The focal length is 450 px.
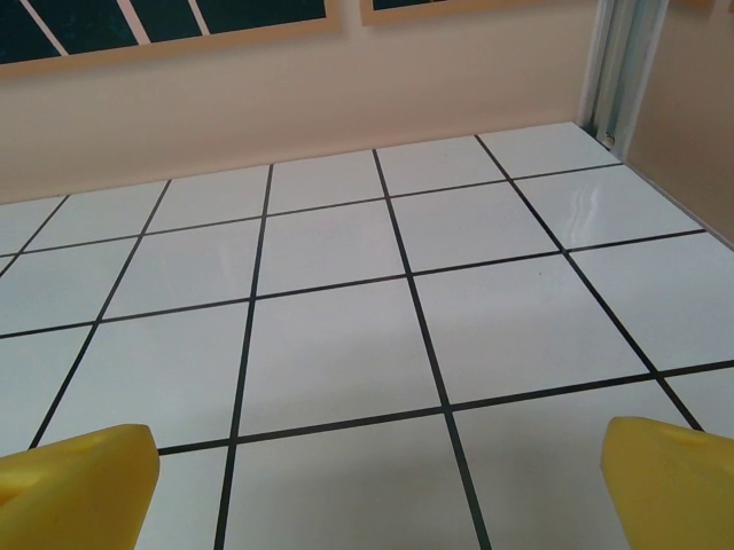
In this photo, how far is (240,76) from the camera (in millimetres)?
421

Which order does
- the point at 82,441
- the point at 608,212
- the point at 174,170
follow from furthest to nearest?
the point at 174,170 → the point at 608,212 → the point at 82,441

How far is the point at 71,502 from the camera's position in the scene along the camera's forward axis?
0.229 feet

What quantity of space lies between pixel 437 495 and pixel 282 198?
0.27 m

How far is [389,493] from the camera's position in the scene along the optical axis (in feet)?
0.60

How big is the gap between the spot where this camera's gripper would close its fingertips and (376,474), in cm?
10.8

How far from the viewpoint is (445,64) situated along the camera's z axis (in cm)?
43.0

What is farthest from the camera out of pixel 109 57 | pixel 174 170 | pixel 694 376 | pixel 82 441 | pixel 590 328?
pixel 174 170

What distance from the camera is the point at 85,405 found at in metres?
0.23

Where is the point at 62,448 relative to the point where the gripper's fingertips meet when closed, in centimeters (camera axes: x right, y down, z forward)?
(-5.6, -0.4, -1.4)

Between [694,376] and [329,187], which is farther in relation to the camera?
[329,187]

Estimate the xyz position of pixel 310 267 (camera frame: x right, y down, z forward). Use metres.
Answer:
(-0.038, -0.008, 0.306)

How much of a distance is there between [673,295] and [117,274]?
0.36 metres

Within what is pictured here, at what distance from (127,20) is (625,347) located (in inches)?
17.94

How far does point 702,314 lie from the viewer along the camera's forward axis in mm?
238

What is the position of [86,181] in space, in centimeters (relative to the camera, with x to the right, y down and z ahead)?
(-28.9, -10.1, 46.3)

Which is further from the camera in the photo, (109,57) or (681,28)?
(109,57)

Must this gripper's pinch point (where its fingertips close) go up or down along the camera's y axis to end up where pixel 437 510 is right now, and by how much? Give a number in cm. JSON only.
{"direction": "down", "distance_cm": 5.6}

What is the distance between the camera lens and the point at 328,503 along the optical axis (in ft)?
0.60

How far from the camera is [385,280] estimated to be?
28.7 centimetres

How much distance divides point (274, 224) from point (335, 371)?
0.16 metres

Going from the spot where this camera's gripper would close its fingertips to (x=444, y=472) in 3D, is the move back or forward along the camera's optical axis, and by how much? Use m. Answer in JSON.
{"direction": "forward", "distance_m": 0.095}

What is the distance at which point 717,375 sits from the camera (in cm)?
20.9

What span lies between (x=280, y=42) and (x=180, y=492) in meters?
0.38

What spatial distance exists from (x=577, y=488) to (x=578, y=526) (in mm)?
15

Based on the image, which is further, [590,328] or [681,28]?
[681,28]

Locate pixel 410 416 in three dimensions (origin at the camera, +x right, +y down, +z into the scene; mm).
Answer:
(20, 63, 210)
